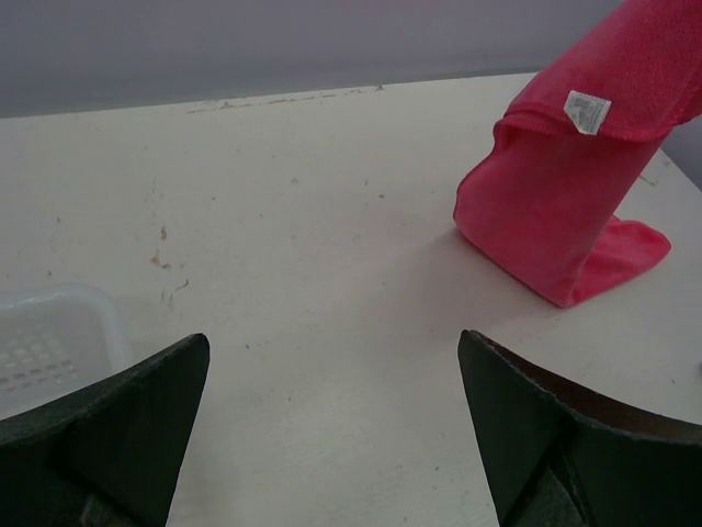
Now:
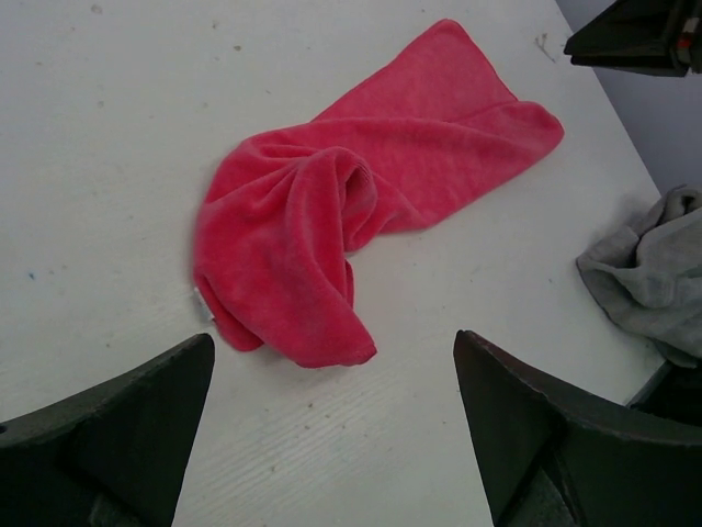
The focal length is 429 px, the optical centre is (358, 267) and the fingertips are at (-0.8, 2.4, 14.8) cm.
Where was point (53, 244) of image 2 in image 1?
[260, 326]
